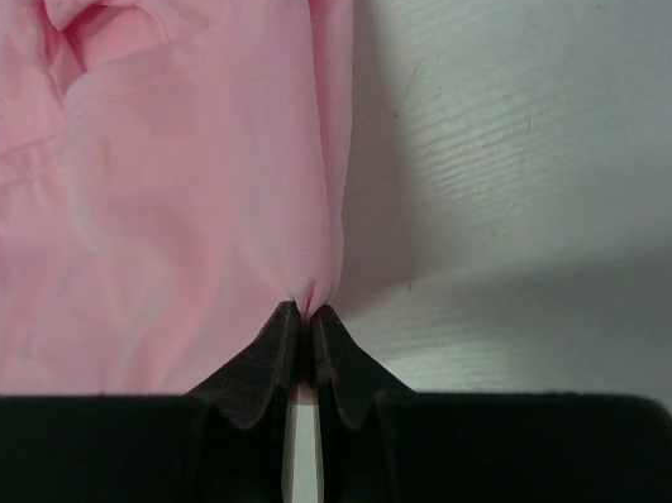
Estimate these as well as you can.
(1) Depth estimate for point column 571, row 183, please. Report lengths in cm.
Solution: 17.4 centimeters
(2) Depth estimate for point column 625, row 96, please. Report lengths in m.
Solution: 0.165 meters
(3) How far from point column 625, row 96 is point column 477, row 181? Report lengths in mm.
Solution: 53 millimeters
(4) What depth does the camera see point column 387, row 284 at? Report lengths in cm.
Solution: 20.6 centimeters
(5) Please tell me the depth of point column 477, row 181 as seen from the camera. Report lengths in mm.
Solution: 187 millimeters
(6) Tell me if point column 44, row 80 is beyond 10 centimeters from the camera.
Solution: yes
